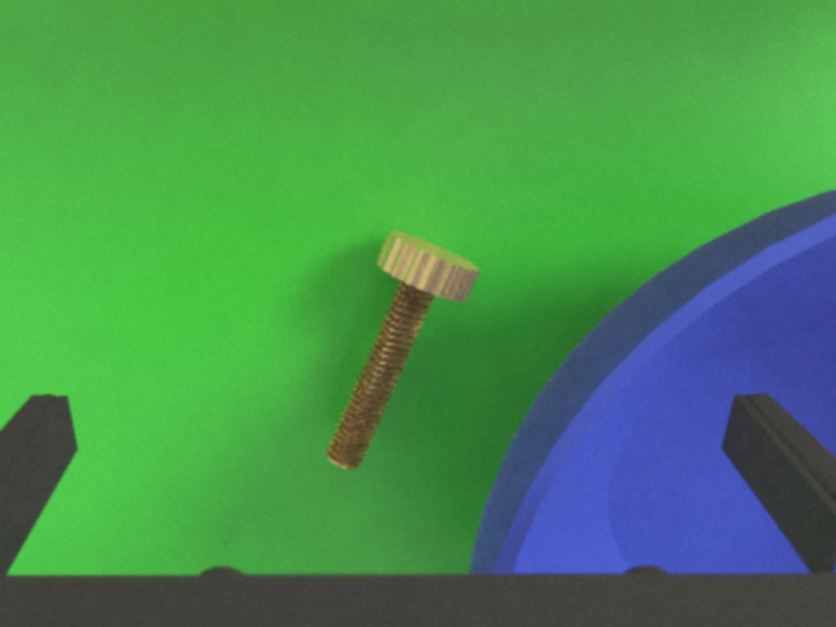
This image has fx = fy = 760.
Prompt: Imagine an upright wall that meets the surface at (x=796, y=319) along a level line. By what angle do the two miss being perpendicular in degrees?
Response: 29 degrees

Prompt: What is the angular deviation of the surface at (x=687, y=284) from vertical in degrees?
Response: 3 degrees

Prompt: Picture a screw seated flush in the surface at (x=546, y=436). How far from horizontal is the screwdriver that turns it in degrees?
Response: 3 degrees

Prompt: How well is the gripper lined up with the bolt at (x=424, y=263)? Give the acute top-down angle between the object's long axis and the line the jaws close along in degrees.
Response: 67 degrees

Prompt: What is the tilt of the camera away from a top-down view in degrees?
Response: 19 degrees

